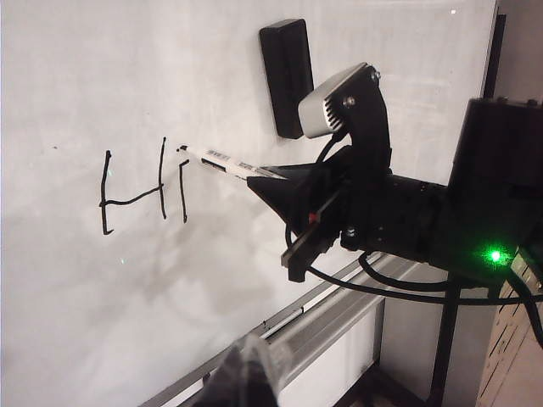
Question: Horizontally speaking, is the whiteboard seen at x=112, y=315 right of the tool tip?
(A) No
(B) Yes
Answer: A

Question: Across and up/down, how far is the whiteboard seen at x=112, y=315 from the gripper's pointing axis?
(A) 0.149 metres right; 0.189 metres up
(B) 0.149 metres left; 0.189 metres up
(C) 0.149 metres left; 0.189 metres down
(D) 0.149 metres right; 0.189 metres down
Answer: C

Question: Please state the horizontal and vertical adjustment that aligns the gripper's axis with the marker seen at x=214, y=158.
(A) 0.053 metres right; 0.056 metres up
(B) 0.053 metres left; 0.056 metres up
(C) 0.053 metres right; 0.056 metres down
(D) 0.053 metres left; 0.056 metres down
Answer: D

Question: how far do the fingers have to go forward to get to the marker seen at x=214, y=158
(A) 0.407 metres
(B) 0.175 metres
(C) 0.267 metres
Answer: C

